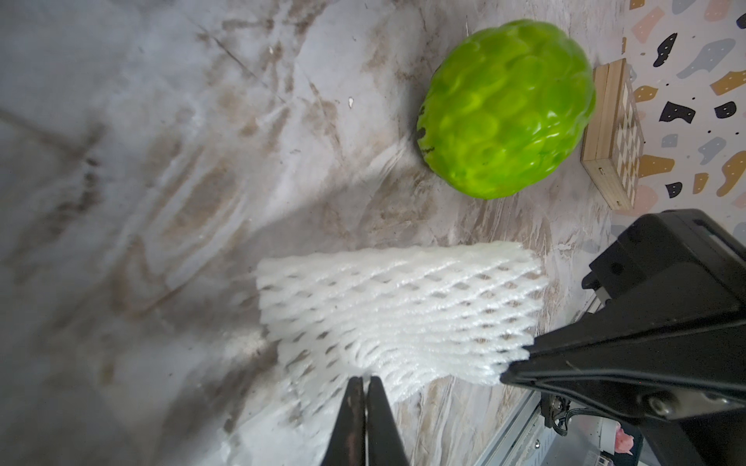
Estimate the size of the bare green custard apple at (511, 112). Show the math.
Real size ≈ 6.9 cm
Edge pixels: (446, 58), (566, 158)
Size in pixels = sqrt((566 - 446)^2 + (158 - 58)^2) = 156 px
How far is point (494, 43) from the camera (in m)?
0.108
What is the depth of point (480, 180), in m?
0.121
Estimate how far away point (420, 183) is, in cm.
15.1
